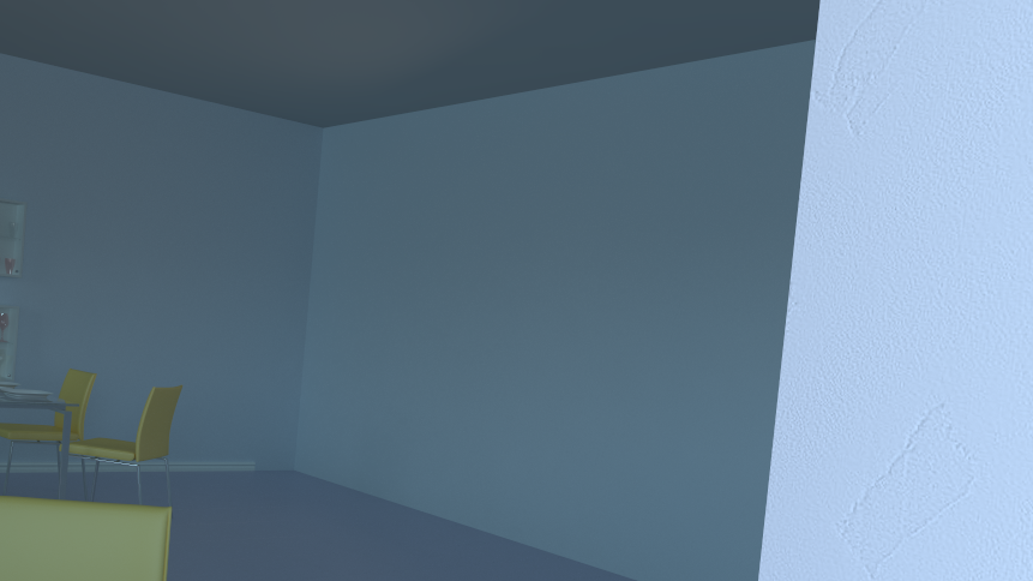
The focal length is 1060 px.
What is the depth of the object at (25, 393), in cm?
526.9
